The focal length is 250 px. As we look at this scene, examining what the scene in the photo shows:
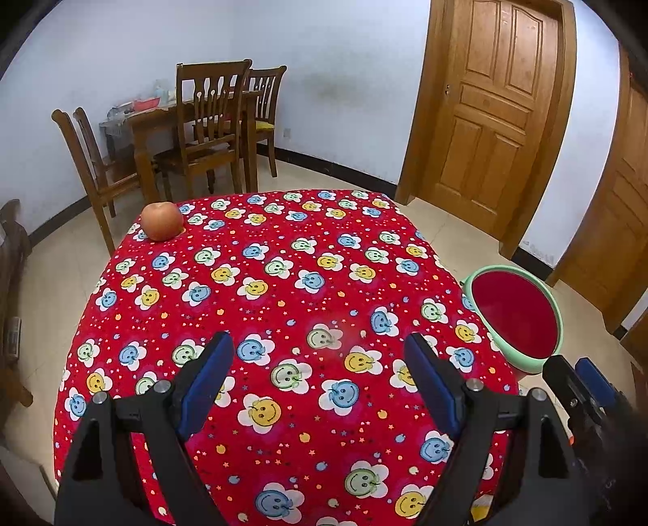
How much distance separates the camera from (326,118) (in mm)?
1733

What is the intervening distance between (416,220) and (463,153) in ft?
2.08

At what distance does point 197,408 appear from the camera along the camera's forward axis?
6.8cm

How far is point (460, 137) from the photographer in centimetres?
139.1

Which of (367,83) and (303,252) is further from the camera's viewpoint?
(367,83)

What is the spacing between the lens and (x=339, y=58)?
1.35m

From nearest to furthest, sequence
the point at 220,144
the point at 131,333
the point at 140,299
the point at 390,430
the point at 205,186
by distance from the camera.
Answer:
the point at 390,430
the point at 131,333
the point at 140,299
the point at 220,144
the point at 205,186

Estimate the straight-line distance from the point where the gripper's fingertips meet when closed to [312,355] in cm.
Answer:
11.8

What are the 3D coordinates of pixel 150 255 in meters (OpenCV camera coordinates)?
(-0.270, -0.019, 0.327)

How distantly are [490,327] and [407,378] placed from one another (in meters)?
0.18

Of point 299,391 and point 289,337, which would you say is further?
point 289,337

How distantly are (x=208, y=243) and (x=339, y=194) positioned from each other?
287 millimetres

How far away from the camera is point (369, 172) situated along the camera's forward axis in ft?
5.87

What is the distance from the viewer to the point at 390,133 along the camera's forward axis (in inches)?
59.50

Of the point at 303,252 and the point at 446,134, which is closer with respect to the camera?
the point at 303,252

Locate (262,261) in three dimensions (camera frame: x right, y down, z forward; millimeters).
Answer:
(-81, -8, 336)

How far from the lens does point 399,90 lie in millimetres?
1283

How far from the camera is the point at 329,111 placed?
1679mm

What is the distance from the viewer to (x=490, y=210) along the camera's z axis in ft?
4.94

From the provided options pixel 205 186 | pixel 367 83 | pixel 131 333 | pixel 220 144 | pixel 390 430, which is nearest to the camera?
pixel 390 430

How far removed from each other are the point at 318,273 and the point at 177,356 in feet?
0.66

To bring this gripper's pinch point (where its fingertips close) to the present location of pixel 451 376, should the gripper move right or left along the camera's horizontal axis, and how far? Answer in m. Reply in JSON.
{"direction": "right", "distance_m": 0.048}

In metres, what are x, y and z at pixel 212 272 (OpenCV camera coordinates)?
(-0.144, 0.007, 0.311)

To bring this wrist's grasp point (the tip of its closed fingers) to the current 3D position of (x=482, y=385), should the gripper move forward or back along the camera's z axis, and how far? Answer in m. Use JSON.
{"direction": "back", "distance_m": 0.063}

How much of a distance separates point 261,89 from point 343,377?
1980 millimetres

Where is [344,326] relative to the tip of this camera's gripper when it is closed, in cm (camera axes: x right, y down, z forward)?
(2.5, 3.0, 13.7)

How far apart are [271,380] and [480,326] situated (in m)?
0.27
